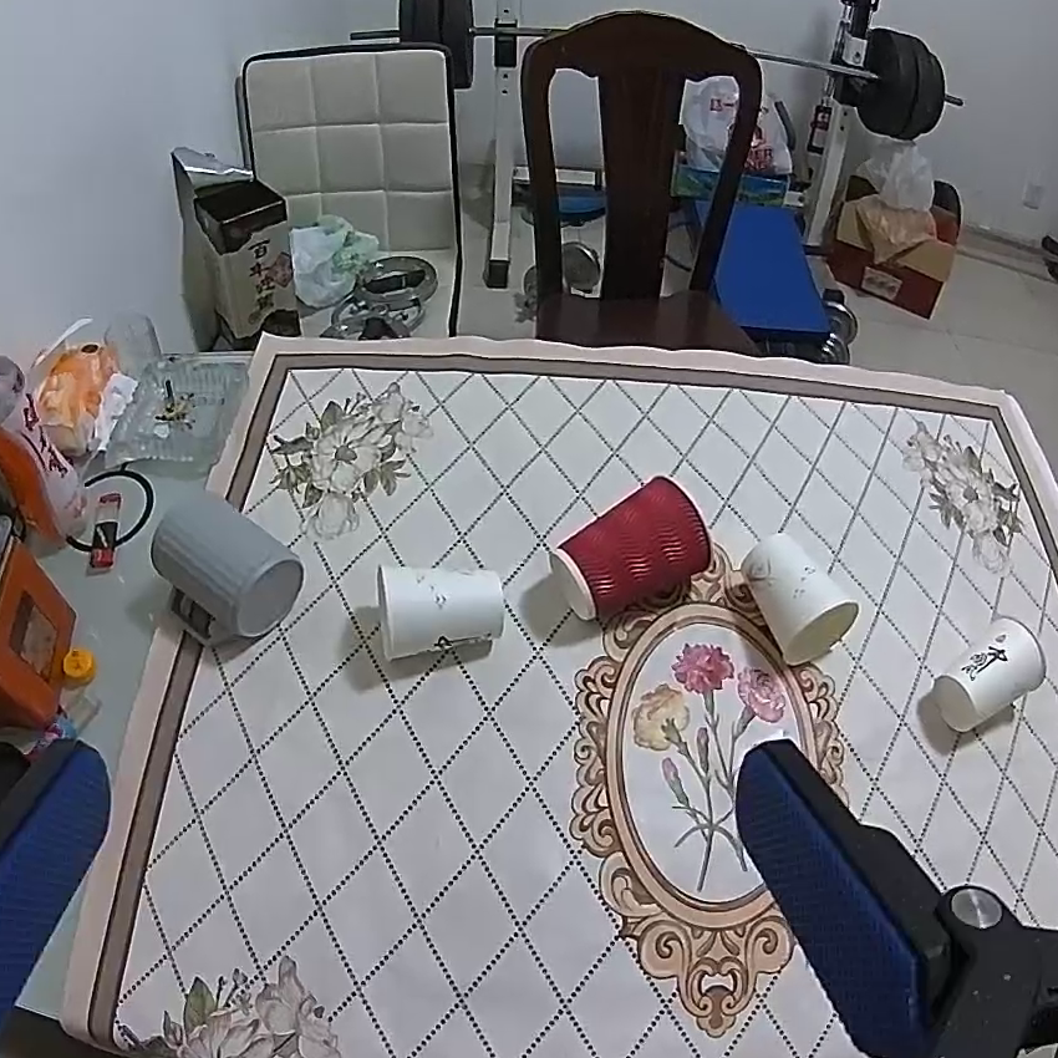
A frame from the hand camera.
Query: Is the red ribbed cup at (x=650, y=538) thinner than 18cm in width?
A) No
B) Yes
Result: B
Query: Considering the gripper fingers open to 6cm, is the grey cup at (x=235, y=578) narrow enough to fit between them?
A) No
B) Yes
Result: A
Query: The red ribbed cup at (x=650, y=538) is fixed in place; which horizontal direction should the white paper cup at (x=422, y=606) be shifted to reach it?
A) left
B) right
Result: B
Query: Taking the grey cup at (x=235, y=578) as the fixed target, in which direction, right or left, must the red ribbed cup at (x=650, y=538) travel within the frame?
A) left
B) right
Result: A
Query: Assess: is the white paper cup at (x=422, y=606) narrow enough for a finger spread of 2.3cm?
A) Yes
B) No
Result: B
